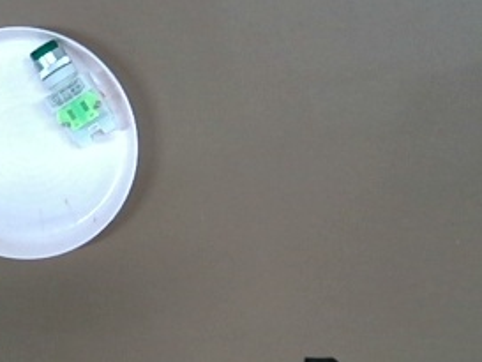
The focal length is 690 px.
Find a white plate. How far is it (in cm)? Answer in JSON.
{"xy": [4, 175], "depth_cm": 56.0}
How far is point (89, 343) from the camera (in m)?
0.574
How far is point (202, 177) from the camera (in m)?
0.547
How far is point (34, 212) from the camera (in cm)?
56.1
